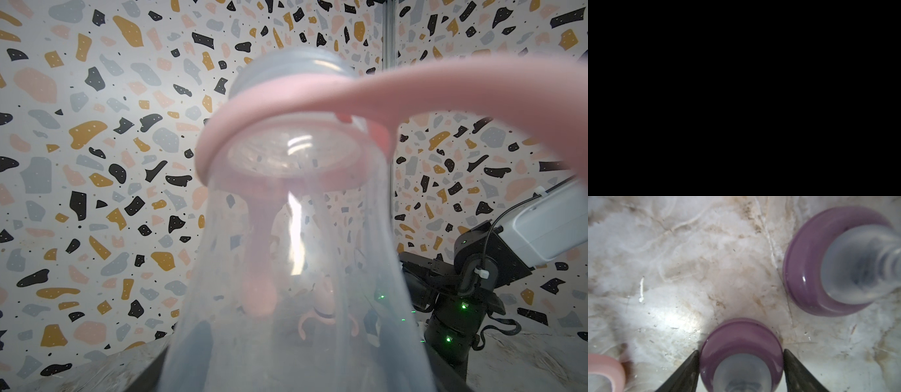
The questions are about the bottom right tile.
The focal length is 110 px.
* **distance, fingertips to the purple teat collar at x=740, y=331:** 3.1 cm.
